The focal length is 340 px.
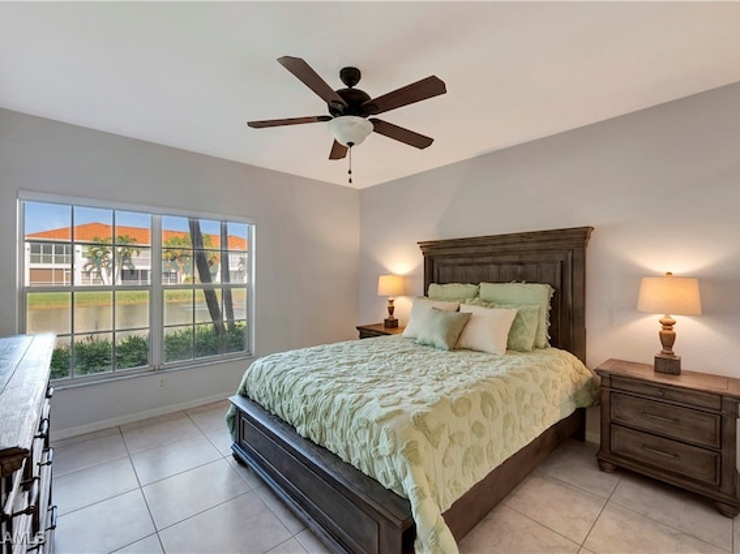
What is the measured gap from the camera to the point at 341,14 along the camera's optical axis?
1723 mm

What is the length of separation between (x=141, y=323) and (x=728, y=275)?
4942 mm

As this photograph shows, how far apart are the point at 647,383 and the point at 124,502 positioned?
346cm

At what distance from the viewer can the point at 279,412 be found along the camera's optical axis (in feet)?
7.21

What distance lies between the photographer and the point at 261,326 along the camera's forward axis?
4158 mm

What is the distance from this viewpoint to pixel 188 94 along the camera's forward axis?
2.49 metres

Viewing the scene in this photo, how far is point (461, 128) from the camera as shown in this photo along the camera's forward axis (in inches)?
118

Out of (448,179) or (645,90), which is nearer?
(645,90)

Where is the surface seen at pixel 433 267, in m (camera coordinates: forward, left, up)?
(4.10, -0.78, 0.11)

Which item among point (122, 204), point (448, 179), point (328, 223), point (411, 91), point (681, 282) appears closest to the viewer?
point (411, 91)

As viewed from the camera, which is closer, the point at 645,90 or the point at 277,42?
the point at 277,42

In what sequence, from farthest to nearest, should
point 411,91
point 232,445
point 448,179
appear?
1. point 448,179
2. point 232,445
3. point 411,91

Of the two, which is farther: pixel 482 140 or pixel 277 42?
pixel 482 140

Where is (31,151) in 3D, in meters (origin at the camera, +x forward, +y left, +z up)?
(2.83, 2.80, 1.04)

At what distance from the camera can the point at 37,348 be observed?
1.67 m

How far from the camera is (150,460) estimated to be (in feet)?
8.52

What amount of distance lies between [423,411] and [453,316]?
1464 mm

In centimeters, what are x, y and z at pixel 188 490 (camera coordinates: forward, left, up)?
(224, 119, -141)

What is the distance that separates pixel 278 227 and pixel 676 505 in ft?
14.1

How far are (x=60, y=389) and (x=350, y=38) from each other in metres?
3.61

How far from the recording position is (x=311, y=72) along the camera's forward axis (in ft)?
5.44

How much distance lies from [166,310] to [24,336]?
1.65 meters

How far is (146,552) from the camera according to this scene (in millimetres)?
1757
